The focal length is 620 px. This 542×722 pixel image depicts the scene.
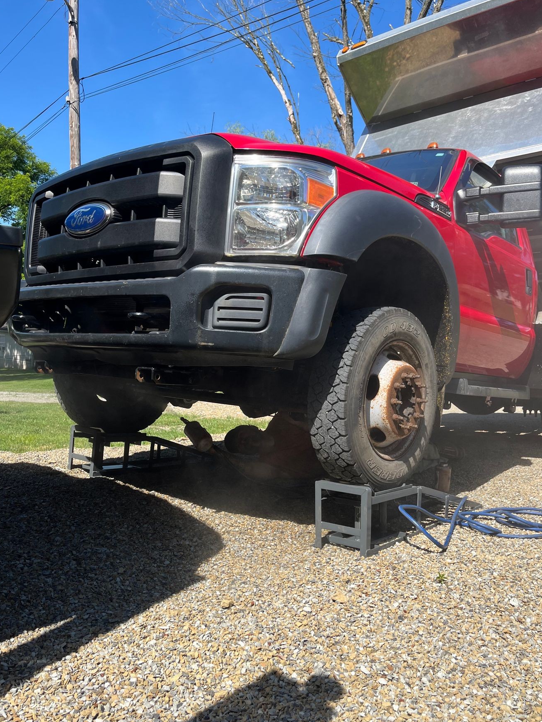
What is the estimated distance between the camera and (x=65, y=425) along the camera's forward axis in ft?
28.2

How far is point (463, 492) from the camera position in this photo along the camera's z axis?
4233 millimetres

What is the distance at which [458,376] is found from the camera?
3955 millimetres

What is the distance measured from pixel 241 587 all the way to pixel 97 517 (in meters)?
1.18

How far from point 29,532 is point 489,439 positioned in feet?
18.2

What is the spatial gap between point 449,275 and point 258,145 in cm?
132

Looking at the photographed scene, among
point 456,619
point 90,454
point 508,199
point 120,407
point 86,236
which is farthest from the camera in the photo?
point 90,454

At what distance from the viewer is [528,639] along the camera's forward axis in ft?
7.00

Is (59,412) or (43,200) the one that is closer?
(43,200)

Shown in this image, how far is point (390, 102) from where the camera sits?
588 centimetres

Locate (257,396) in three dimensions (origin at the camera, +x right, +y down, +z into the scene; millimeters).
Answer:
(-67, 179, 3126)

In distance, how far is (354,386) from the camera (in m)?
2.71

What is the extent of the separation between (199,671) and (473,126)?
5105 millimetres

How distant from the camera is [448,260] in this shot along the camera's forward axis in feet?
11.1

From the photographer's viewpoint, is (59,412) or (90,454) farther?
(59,412)

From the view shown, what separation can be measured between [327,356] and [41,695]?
1.68 m

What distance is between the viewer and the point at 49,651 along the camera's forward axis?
6.62 feet

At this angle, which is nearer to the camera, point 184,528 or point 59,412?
point 184,528

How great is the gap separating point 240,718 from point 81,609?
2.93 feet

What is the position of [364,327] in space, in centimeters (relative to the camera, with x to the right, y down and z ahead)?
(42, -15, 281)

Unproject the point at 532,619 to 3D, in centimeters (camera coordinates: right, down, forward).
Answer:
(97, 97, 228)

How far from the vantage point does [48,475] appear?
4.29 m

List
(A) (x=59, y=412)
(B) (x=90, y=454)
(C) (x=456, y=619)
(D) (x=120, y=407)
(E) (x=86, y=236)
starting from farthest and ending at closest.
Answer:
(A) (x=59, y=412), (B) (x=90, y=454), (D) (x=120, y=407), (E) (x=86, y=236), (C) (x=456, y=619)
